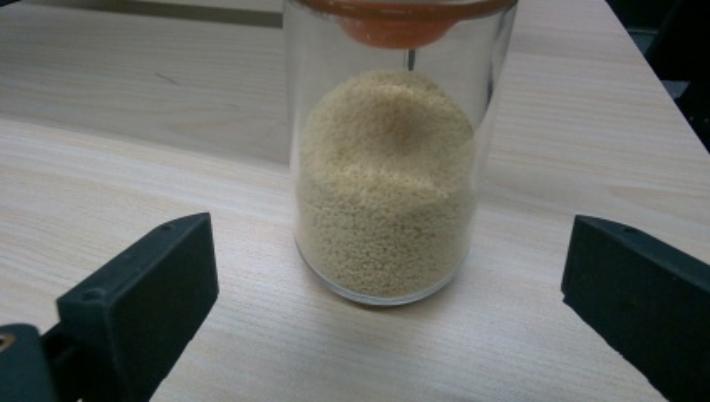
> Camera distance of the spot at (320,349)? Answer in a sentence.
It's roughly 7.2 centimeters from the lens.
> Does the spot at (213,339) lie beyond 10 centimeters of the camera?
no
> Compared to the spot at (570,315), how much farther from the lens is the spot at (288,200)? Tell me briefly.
2.4 centimeters farther.
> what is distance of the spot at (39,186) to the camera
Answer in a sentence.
It's roughly 10.5 centimeters from the lens.
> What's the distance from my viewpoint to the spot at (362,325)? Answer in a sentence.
It's roughly 7.6 centimeters from the lens.
